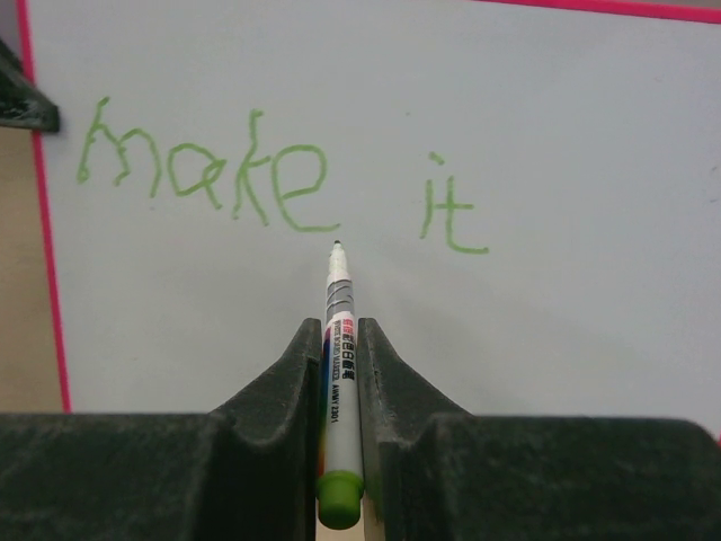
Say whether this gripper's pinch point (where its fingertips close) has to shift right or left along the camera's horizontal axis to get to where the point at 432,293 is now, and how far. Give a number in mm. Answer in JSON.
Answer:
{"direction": "right", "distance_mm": 47}

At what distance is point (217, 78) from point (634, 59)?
0.20 meters

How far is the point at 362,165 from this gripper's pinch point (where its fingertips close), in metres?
0.13

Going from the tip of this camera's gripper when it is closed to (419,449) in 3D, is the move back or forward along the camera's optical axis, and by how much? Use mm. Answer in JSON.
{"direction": "back", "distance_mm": 106}

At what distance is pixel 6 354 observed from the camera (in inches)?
15.39

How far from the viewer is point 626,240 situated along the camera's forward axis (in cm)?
26.0

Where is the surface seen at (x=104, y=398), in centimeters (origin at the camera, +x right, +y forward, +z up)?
(-17.1, 31.8, -8.5)

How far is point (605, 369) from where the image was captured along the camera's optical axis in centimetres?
28.5

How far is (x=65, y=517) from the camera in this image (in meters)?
0.03

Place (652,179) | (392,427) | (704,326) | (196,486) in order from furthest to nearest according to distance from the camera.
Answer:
(704,326) > (652,179) > (392,427) > (196,486)

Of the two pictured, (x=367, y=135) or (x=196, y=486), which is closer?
(x=196, y=486)

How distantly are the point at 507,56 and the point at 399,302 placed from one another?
5.43 inches

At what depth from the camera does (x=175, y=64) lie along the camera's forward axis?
0.826 feet

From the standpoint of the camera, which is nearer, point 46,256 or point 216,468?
point 216,468

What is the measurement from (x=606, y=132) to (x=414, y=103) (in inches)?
3.77

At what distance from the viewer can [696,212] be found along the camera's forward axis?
0.25 m

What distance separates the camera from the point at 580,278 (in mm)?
269

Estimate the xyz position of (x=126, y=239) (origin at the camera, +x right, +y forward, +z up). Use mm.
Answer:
(-138, 283, 18)

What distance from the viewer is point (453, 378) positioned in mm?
295

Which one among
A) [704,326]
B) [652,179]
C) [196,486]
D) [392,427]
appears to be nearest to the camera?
[196,486]

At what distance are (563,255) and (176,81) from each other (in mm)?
225

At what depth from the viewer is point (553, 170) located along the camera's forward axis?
253 mm

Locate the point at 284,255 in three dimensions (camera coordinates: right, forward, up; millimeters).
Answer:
(-44, 279, 9)

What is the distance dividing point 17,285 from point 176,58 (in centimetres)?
30.2

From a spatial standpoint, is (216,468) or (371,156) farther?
(371,156)

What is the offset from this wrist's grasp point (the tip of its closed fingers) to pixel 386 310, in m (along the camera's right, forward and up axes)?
(0.021, 0.136, -0.005)

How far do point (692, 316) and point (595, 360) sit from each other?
5.5 centimetres
